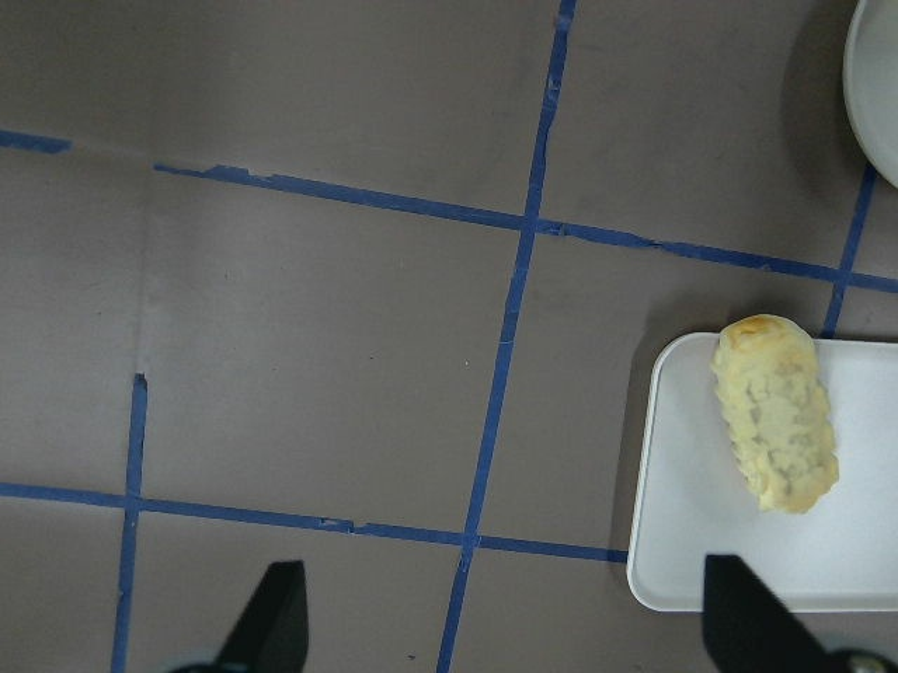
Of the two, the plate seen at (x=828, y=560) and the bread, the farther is the plate.
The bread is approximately 0.068 meters in width.
